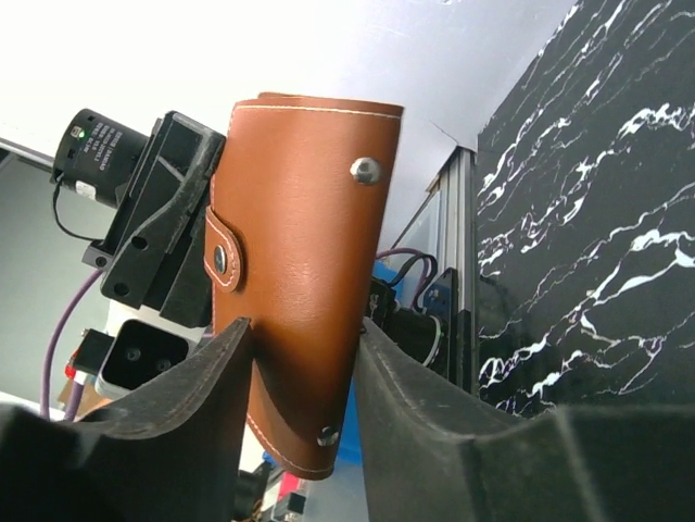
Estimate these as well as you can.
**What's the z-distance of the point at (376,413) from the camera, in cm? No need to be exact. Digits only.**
11

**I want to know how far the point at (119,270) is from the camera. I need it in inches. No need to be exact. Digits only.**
9

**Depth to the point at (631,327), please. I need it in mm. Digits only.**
299

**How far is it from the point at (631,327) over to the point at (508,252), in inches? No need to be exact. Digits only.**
7

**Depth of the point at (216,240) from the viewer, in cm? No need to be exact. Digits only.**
15

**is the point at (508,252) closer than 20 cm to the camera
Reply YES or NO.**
NO

